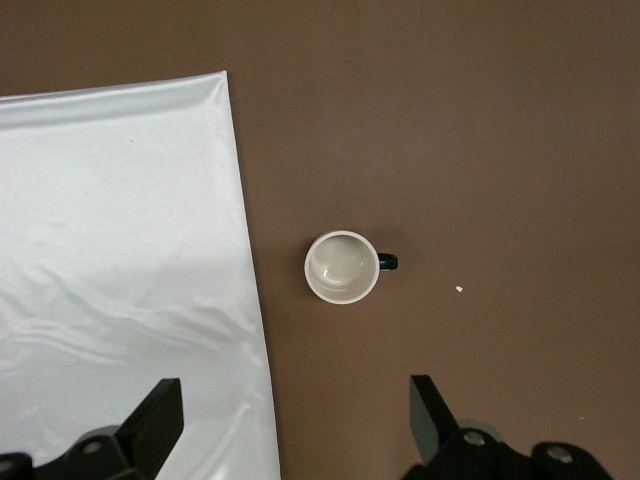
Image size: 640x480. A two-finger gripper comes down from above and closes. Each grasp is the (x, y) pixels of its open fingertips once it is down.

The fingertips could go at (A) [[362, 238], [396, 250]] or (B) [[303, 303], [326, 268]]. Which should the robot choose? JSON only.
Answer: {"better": "B", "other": "finger_hits_object"}

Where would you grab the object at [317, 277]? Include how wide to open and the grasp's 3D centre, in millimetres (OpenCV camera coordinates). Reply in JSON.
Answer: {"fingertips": [[349, 274], [353, 310]], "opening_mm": 51, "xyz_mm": [40, 70, 532]}

